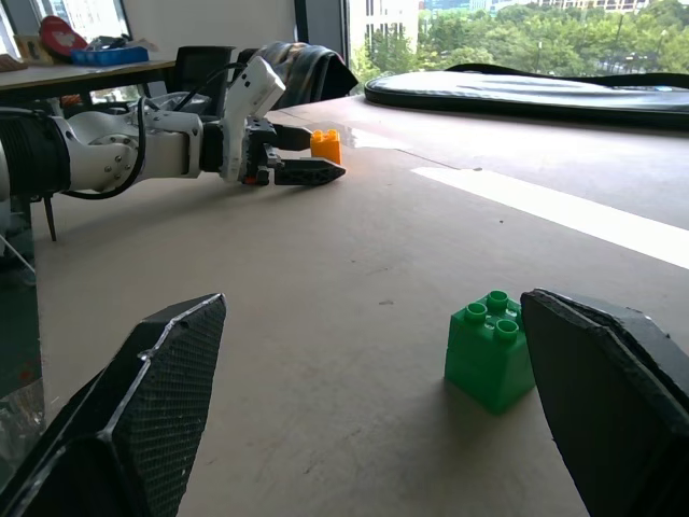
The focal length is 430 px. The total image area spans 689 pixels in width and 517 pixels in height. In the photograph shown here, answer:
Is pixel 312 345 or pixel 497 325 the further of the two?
pixel 312 345

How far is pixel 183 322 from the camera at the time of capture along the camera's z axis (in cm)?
7.9

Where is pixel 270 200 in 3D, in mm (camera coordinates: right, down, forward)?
(-66, -56, 415)

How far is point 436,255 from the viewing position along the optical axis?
303 mm

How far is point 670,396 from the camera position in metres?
0.059

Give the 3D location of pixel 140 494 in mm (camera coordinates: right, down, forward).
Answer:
(-29, 35, 62)

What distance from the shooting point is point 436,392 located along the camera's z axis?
0.201m

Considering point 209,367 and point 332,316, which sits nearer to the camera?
point 209,367

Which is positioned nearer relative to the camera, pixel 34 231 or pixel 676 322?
pixel 676 322

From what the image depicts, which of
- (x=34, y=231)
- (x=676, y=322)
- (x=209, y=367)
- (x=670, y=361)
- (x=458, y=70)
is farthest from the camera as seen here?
(x=458, y=70)

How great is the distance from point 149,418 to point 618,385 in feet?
0.237

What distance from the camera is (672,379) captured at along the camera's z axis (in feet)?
0.198

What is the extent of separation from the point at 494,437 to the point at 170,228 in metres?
0.304

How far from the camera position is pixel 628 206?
355mm

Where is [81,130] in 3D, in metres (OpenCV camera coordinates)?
(-0.211, -0.105, 0.346)

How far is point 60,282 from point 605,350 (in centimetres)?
34.4

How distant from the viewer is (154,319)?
79mm

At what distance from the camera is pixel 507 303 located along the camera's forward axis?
195 mm

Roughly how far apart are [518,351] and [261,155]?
32.3cm

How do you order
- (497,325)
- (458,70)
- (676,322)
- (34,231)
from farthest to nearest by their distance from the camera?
1. (458,70)
2. (34,231)
3. (676,322)
4. (497,325)

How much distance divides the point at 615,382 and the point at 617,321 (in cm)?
1.2

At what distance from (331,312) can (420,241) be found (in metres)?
0.104

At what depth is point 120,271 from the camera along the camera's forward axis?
1.038 feet
